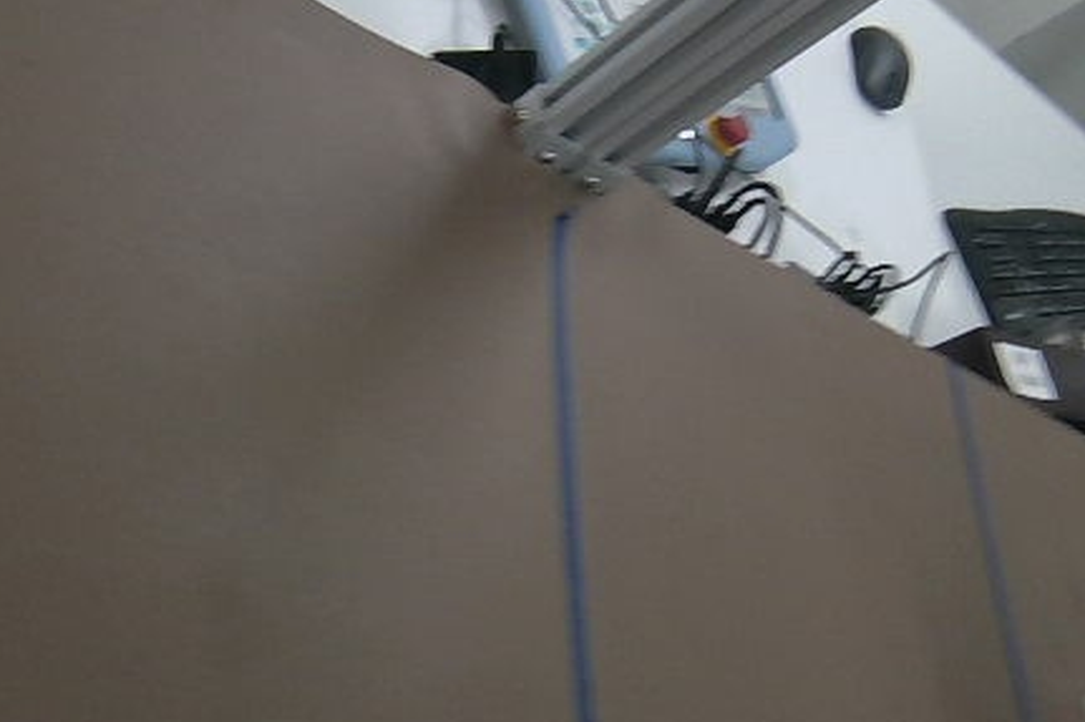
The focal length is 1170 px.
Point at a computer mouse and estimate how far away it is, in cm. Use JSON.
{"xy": [877, 51], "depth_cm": 121.6}
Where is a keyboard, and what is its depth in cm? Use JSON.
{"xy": [1045, 267], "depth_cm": 134.0}
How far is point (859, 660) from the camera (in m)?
0.684
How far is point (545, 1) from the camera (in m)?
0.837
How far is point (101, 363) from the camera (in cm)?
43.5
